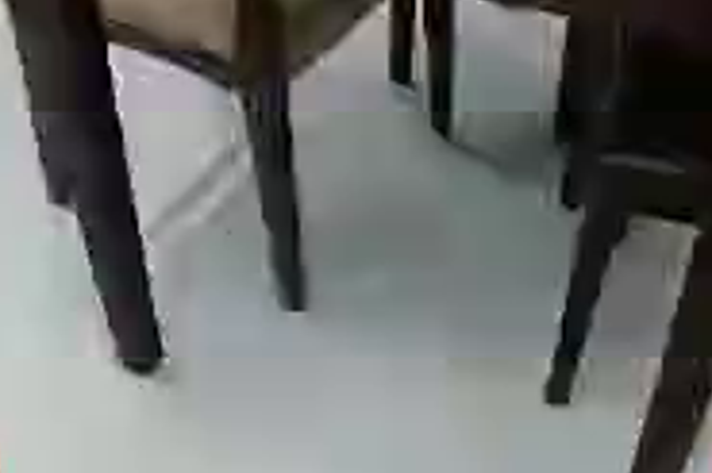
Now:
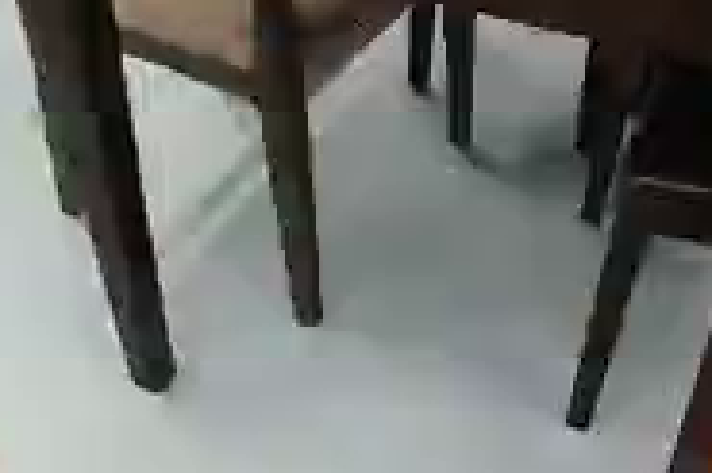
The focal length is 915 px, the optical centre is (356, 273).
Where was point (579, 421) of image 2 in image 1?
[557, 398]
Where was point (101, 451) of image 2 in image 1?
[90, 434]
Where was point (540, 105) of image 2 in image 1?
[520, 90]
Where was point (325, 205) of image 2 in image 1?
[307, 192]
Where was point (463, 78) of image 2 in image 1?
[443, 65]
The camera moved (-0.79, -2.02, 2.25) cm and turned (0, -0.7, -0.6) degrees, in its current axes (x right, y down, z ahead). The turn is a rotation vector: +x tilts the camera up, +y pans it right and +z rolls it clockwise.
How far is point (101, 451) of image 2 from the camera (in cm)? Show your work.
Match in image 1: (90, 434)
Lens distortion: small
Corrected for the turn = (90, 434) rotated by (0, 0.7, 0.6) degrees = (100, 431)
Disparity in y = 431 − 451 = -20 px
Pixels from centre = 431 − 273 = 158 px
Depth = (focal length × move down − pixels from centre × move ahead) ÷ disparity = (915 × (-2.02) − 158 × 2.25) ÷ (-20) = (-1848.3 − 355.5) ÷ (-20) = -2203.8 ÷ (-20) = 110.2 cm
